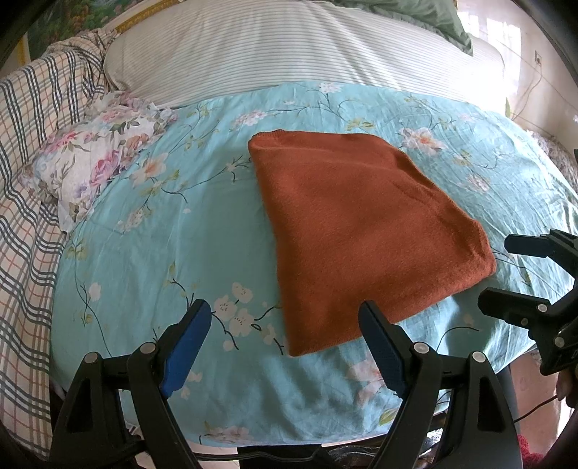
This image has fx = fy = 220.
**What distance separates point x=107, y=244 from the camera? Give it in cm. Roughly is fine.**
Its depth is about 27 centimetres.

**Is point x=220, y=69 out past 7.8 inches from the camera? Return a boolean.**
true

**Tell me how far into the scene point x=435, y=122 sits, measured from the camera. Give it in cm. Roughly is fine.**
I'd estimate 38 centimetres.

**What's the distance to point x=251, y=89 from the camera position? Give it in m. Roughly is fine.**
It's 0.50 metres away.

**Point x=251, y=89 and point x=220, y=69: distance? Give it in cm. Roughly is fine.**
~10 centimetres

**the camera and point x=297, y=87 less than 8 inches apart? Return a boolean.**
false

